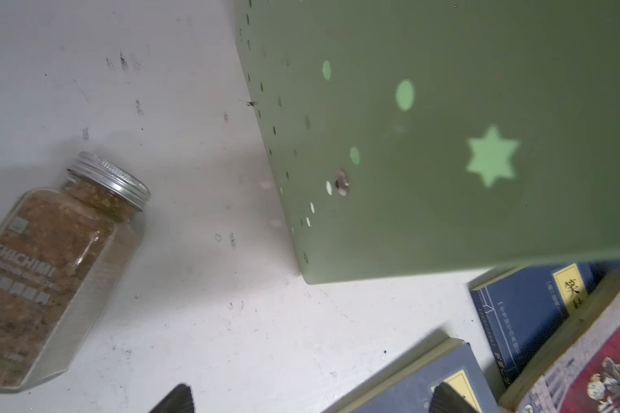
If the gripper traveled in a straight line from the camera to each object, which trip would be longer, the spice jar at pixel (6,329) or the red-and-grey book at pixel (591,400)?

the red-and-grey book

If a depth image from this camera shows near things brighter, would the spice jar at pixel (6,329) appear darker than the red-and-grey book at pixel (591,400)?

no

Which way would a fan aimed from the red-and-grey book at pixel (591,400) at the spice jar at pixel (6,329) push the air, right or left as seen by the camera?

left

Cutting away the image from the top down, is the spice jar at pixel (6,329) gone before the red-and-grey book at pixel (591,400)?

yes

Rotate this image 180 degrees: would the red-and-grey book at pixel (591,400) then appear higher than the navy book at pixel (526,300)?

yes

